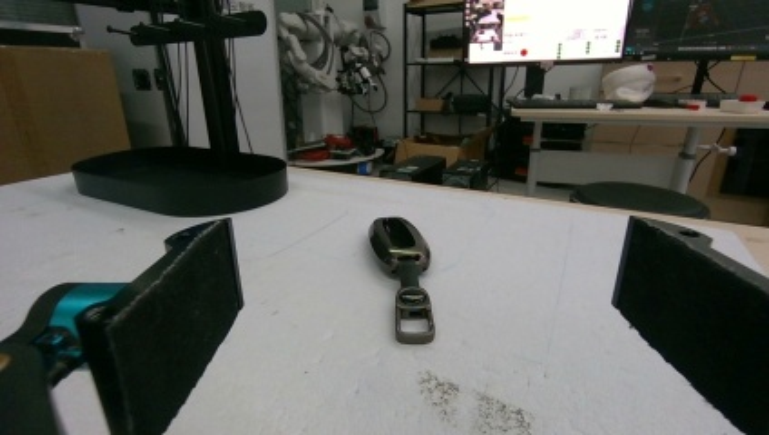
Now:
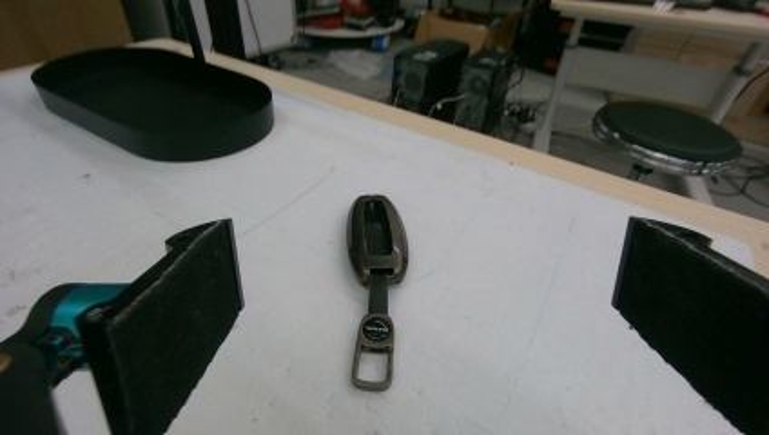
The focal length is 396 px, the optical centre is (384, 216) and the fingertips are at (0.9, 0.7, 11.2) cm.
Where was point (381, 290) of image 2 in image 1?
[411, 272]
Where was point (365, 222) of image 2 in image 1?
[386, 231]
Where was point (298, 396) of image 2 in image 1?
[346, 352]
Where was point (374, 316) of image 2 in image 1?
[408, 288]
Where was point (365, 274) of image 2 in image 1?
[394, 262]
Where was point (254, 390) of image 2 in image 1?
[302, 352]
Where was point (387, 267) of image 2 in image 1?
[413, 253]
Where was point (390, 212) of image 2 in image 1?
[408, 225]
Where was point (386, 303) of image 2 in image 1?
[417, 281]
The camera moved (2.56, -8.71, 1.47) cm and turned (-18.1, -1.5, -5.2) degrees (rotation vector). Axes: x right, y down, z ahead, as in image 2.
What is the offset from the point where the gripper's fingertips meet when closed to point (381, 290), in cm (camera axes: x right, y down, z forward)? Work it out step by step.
Same point in image 1: (411, 272)
Lens distortion: small
Without the rotation = (411, 272) rotated by (18.1, 1.5, 5.2) degrees = (422, 149)
Disparity in y = 149 - 290 = -141 px
Pixels from centre = 149 - 216 = -67 px
Depth = (focal length × move down - pixels from centre × move ahead) / disparity = (396 × (-8.71) - (-67) × 1.47) / (-141) = (-3449.16 - (-98.49)) / (-141) = -3350.67 / (-141) = 23.8 cm
Right of the camera = (x - centre x) × depth / focal length = (381 - 384) × 23.8 / 396 = -0.2 cm
Down from the camera = (y - centre y) × depth / focal length = (290 - 216) × 23.8 / 396 = 4.4 cm
From the fingertips = (right, down, depth) - fingertips = (-0.2, 4.4, 23.8) - (0.9, 0.7, 11.2) = (-1.1, 3.7, 12.6) cm
Between the fingers? no
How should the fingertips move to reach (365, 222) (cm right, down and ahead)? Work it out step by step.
Same point in image 1: (386, 231)
Lens distortion: small
Without the rotation = (386, 231) rotated by (18.1, 1.5, 5.2) degrees = (401, 104)
Disparity in y = 104 - 222 = -118 px
Pixels from centre = 104 - 216 = -112 px
Depth = (focal length × move down - pixels from centre × move ahead) / disparity = (396 × (-8.71) - (-112) × 1.47) / (-118) = (-3449.16 - (-164.64)) / (-118) = -3284.52 / (-118) = 27.8 cm
Right of the camera = (x - centre x) × depth / focal length = (365 - 384) × 27.8 / 396 = -1.3 cm
Down from the camera = (y - centre y) × depth / focal length = (222 - 216) × 27.8 / 396 = 0.4 cm
From the fingertips = (right, down, depth) - fingertips = (-1.3, 0.4, 27.8) - (0.9, 0.7, 11.2) = (-2.2, -0.3, 16.6) cm
Between the fingers? no
